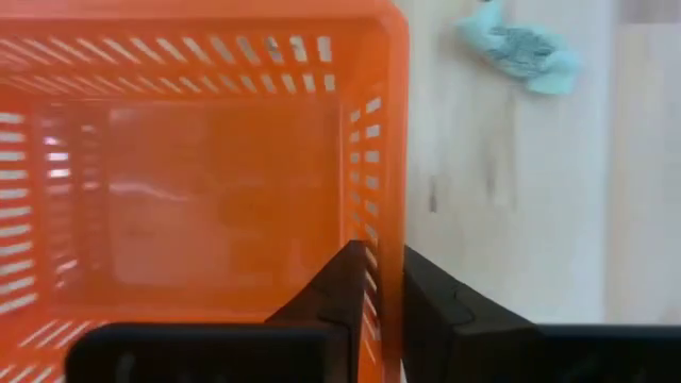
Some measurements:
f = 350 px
Q: please estimate depth for the spot at pixel (299, 81)
a: 185 mm b: 124 mm
A: b
Q: please estimate depth for the spot at pixel (115, 121)
a: 83 mm b: 30 mm c: 139 mm d: 49 mm
A: c
Q: please estimate depth for the spot at pixel (591, 225)
a: 157 mm b: 90 mm
A: a
Q: please estimate depth for the sachet @ (521, 51)
a: 139 mm b: 272 mm
A: a
